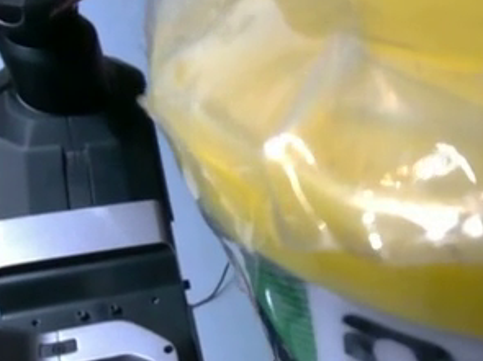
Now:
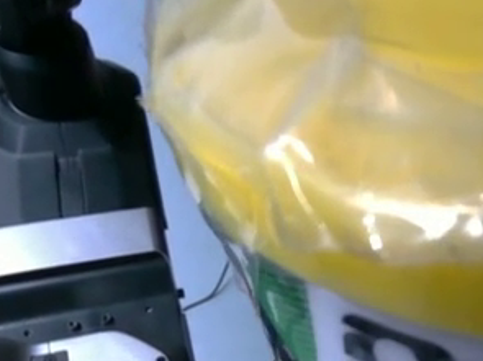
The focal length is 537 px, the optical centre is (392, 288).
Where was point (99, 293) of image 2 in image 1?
[106, 283]
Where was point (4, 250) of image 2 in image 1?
[12, 241]
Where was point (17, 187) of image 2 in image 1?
[25, 179]
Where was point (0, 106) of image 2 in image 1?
[8, 101]
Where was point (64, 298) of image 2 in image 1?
[72, 288]
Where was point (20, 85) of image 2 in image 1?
[29, 79]
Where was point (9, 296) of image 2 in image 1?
[17, 286]
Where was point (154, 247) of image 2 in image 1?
[161, 239]
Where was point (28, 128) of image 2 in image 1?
[36, 122]
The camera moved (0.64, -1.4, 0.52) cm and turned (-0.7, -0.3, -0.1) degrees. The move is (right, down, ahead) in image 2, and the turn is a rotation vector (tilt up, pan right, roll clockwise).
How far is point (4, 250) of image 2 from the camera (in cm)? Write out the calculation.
In image 1: (12, 241)
Lens distortion: small
Corrected for the turn = (12, 241) rotated by (0.7, 0.3, 0.1) degrees = (16, 234)
Parallax in y = 234 - 250 = -16 px
Pixels from centre = 234 - 288 = -54 px
Depth = (focal length · move down - pixels from centre · move ahead) / parallax = (537 · (-1.4) - (-54) · 0.52) / (-16) = (-751.8 - (-28.08)) / (-16) = -723.72 / (-16) = 45.2 cm
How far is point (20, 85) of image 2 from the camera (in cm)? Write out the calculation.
In image 1: (29, 79)
Lens distortion: too large to triangulate
Depth by eye ≈ 48.0 cm
